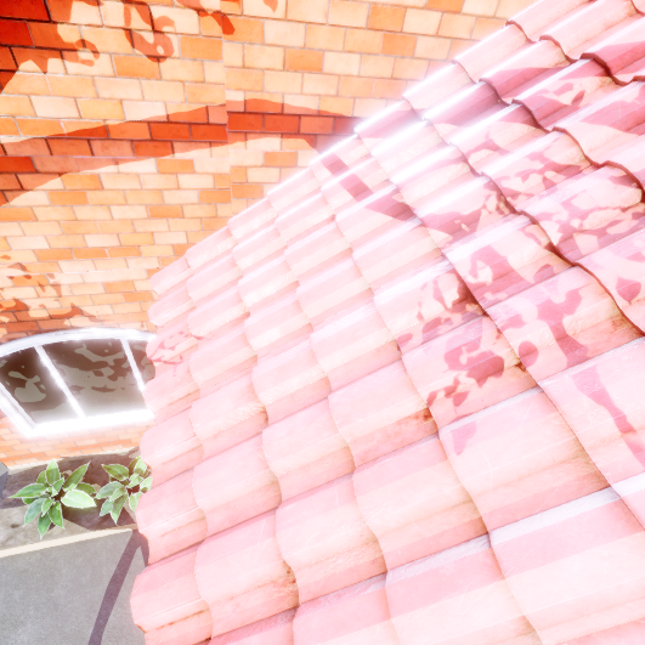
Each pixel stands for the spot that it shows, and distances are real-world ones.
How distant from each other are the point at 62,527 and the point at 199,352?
3773 mm

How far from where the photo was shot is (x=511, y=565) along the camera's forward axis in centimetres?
112

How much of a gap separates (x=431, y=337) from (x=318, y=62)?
2.00 metres

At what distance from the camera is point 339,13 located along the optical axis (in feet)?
8.00

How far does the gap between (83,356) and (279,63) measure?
127 inches

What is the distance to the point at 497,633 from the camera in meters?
1.10

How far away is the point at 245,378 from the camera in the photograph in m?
2.14

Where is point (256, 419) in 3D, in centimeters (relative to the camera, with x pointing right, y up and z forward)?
(-35, -52, 203)

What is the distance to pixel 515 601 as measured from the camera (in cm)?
110

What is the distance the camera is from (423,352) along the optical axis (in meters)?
1.65

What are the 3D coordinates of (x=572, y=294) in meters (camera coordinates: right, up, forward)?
(0.95, 0.10, 1.47)

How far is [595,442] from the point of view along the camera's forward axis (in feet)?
4.02

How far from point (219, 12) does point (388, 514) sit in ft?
9.01

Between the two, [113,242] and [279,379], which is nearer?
[279,379]

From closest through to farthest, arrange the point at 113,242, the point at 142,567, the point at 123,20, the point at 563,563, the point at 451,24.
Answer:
the point at 563,563 → the point at 123,20 → the point at 451,24 → the point at 113,242 → the point at 142,567

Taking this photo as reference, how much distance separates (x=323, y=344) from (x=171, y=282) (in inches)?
69.9

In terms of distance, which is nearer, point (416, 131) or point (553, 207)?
point (553, 207)

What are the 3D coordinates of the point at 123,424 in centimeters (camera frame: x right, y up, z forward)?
(-250, -129, 485)

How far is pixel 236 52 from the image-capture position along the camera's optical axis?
2449 millimetres

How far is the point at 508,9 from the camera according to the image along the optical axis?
2.64 metres

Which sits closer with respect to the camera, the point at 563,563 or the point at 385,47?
the point at 563,563

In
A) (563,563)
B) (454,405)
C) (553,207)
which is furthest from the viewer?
(553,207)

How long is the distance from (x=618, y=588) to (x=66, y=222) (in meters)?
3.61
